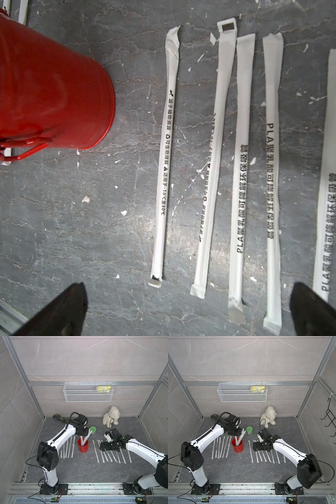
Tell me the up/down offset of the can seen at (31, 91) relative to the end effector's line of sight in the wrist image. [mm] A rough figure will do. 70 millimetres up
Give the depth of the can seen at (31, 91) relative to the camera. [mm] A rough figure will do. around 141 millimetres
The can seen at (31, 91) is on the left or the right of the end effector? left
